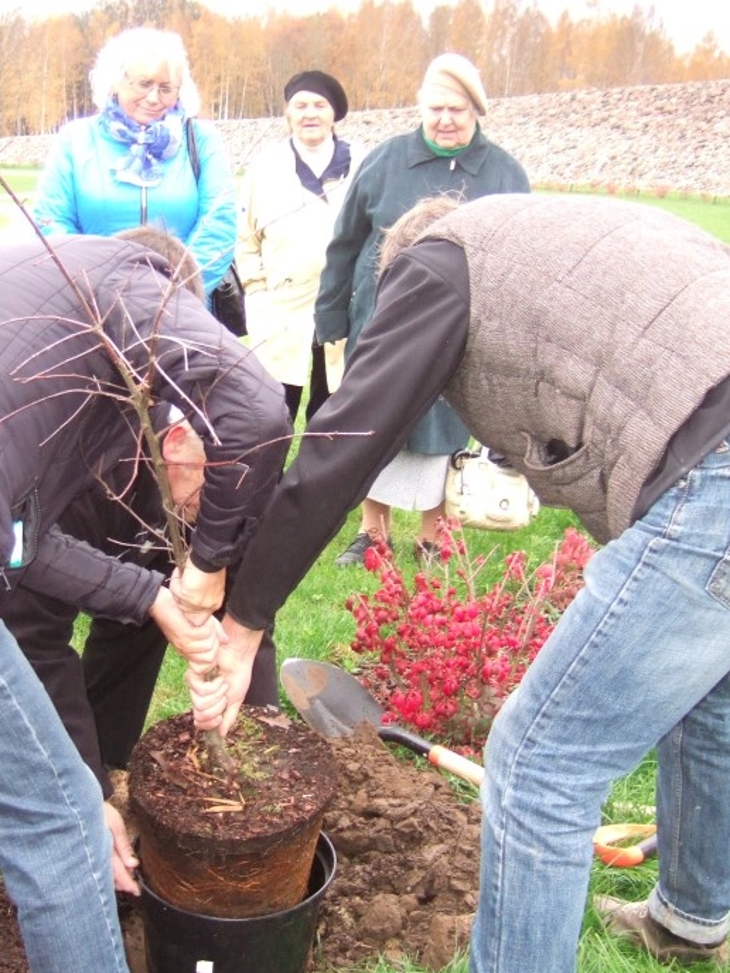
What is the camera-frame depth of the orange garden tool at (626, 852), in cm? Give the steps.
Edge pixels: (593, 846), (656, 846)
Real size across the line of sight ≈ 16.1 cm
Size in pixels = 656 − 593 = 63 px
Focal length ≈ 1210 px
Depth = focal length × real size / size in pixels = 1210 × 16.1 / 63 = 309.2 cm
